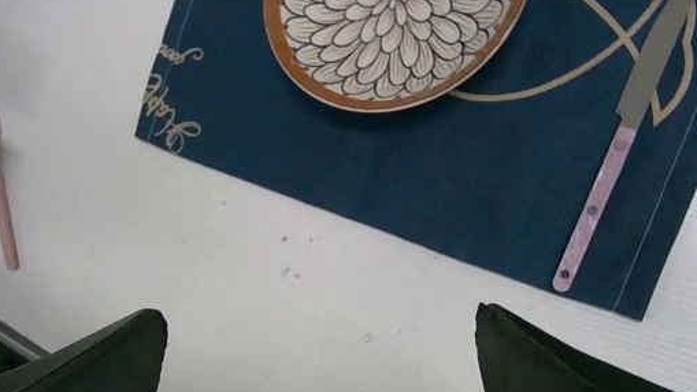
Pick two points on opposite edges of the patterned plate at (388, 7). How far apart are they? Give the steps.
Actual size ≈ 19.4 cm
Opposite edges: (264, 13), (518, 13)
Size in the image = 518 - 264 = 254 px
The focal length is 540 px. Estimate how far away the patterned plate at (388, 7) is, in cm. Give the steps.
Depth = focal length × actual size / size in the image = 540 × 19.4 / 254 = 41.2 cm
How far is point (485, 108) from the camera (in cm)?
39.1
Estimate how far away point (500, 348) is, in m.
0.13
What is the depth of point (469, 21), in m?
0.39
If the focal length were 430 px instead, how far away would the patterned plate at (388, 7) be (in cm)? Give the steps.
Depth = focal length × actual size / size in the image = 430 × 19.4 / 254 = 32.8 cm
